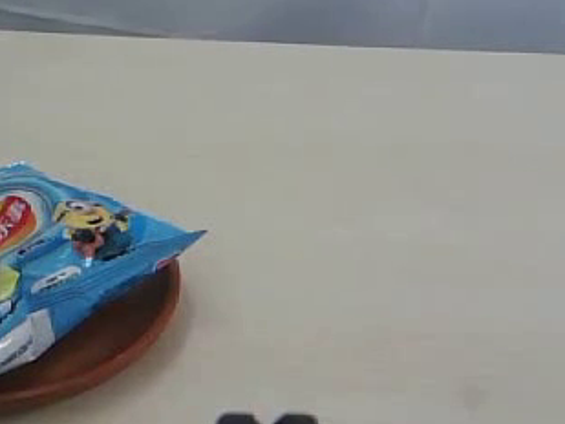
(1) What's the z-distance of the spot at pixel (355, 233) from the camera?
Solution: 487 mm
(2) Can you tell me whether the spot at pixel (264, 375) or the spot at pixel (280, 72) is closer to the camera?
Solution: the spot at pixel (264, 375)
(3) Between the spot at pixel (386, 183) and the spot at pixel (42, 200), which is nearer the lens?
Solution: the spot at pixel (42, 200)
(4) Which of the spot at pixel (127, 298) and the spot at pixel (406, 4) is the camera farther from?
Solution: the spot at pixel (406, 4)
